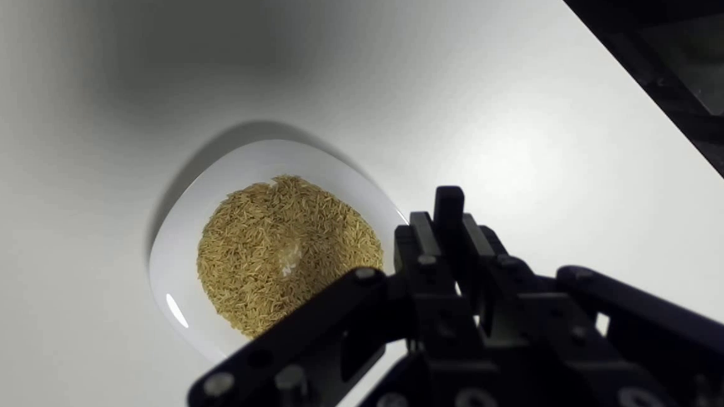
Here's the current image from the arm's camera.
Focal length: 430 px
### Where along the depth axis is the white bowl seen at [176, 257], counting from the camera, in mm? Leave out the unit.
366

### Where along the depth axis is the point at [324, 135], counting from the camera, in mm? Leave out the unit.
362

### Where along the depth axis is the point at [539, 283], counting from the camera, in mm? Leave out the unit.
117

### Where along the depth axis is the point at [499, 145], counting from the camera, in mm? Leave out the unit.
366

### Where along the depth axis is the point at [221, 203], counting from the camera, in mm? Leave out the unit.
355

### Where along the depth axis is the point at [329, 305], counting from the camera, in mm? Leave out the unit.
109

